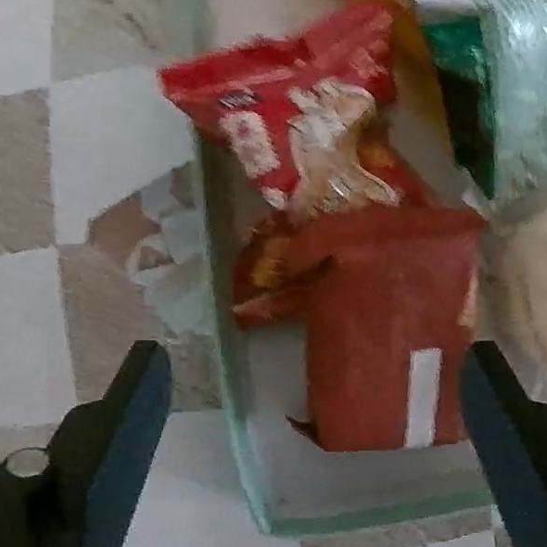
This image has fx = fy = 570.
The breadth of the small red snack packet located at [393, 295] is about 4.4 cm.
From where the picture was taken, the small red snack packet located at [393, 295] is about 14.1 cm away.
